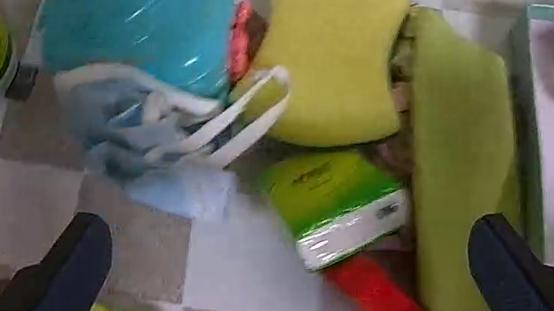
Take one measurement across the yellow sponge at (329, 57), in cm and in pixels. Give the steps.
Physical span ≈ 6.5 cm
Edges: (258, 51), (388, 62)
Span in pixels = √((388 - 258)² + (62 - 51)²) = 130 px
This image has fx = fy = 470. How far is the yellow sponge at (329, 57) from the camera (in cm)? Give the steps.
Depth = focal length · physical span / span in pixels = 470 · 6.5 / 130 = 23.5 cm
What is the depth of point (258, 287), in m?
0.215
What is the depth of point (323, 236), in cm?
17.1
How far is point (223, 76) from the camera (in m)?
0.192
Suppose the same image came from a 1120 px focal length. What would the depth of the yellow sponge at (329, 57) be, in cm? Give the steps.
Depth = focal length · physical span / span in pixels = 1120 · 6.5 / 130 = 56.0 cm
